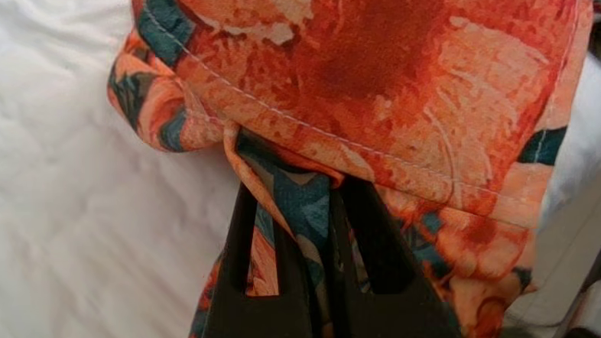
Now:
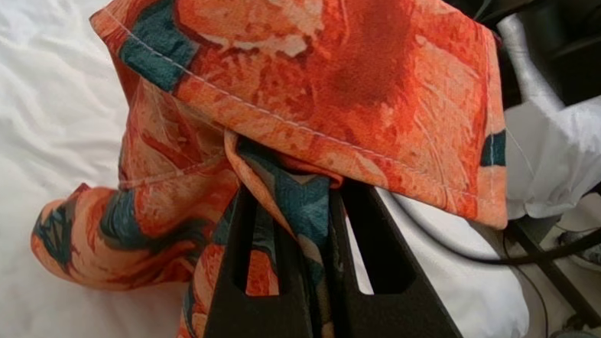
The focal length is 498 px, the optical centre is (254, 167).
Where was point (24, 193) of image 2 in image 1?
[49, 78]
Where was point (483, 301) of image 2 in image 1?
[574, 112]
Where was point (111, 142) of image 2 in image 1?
[125, 5]
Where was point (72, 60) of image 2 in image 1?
out of view
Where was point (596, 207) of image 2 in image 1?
out of view
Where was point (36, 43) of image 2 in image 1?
out of view
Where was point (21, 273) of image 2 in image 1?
[64, 159]
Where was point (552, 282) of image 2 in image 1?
out of view
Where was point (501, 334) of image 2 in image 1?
[596, 145]
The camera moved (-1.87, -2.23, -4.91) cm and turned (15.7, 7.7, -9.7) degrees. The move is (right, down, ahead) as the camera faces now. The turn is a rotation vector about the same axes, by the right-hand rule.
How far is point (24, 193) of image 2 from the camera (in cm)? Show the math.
Same point in image 1: (49, 78)
Lens distortion: small
Without the rotation = (49, 78) rotated by (-15.7, -7.7, 9.7) degrees = (-21, 173)
Shift in x = -21 − 24 = -45 px
Pixels from centre = -21 − 254 = -275 px
Depth = (focal length × move right − pixels from centre × move ahead) ÷ shift = (498 × (-1.87) − (-275) × (-4.91)) ÷ (-45) = (-931.26 − 1350.25) ÷ (-45) = -2281.51 ÷ (-45) = 50.7 cm
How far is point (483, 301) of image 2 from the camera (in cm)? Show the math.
Same point in image 1: (574, 112)
Lens distortion: small
Without the rotation = (574, 112) rotated by (-15.7, -7.7, 9.7) degrees = (485, 295)
Shift in y = 295 − 301 = -6 px, too small to triangulate
Depth by eye ≈ 63.7 cm
